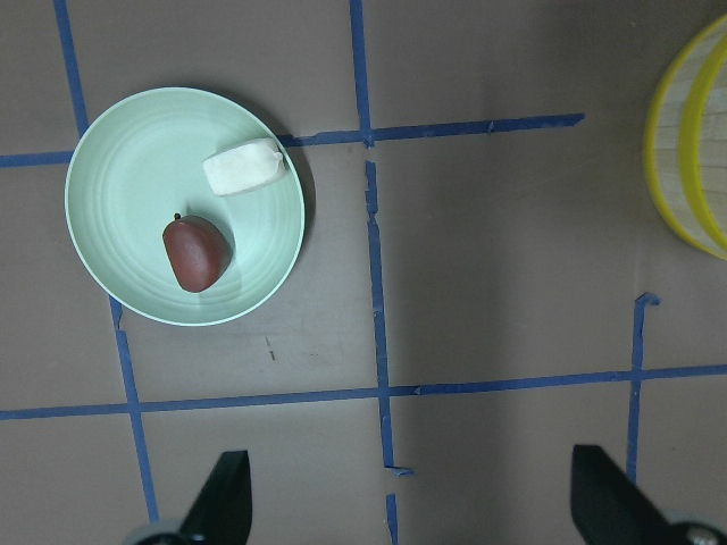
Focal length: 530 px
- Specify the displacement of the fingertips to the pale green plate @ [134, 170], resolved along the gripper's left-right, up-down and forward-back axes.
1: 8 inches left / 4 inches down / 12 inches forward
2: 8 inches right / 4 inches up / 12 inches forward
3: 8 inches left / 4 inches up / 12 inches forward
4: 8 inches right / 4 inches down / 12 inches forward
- 3
